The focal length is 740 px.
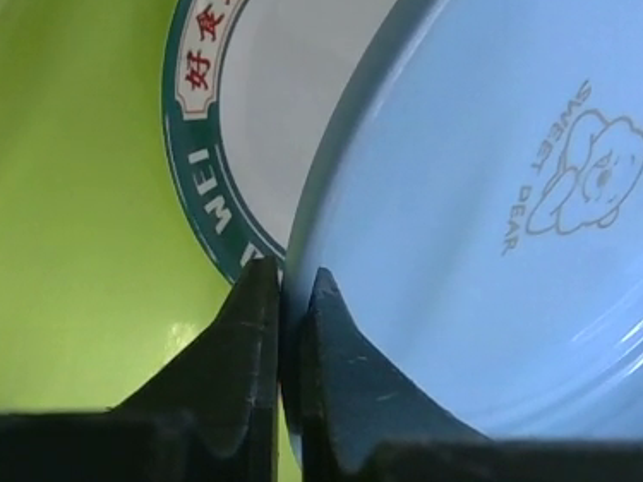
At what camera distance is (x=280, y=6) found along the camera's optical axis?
287mm

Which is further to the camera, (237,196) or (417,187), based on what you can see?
(237,196)

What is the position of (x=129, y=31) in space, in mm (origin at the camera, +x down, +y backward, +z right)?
(-77, -267, -71)

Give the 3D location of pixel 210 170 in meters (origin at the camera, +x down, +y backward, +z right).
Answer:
(-0.026, -0.275, -0.042)

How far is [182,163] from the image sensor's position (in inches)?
10.31

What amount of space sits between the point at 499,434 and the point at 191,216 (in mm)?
126

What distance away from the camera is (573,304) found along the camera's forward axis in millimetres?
214

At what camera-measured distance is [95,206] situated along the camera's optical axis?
0.885 ft

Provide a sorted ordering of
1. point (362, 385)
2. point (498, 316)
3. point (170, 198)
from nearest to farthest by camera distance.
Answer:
1. point (362, 385)
2. point (498, 316)
3. point (170, 198)

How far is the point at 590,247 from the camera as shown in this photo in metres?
0.202

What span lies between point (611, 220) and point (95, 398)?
0.632 feet

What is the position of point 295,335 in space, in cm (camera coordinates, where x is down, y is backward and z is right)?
(1.3, -10.6, -0.4)

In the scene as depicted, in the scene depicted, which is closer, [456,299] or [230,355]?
[230,355]

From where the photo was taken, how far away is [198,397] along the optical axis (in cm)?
8.4

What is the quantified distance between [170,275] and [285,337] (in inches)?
7.47

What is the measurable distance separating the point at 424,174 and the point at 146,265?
16.1 cm

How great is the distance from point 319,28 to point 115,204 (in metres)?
0.108

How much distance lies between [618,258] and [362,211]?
10.5 cm

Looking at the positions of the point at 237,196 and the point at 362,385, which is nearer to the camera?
the point at 362,385

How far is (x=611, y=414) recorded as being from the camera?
233mm

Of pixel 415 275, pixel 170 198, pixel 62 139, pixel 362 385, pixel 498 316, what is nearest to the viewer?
pixel 362 385

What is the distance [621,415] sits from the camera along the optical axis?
0.764 feet

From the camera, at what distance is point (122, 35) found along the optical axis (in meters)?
0.265
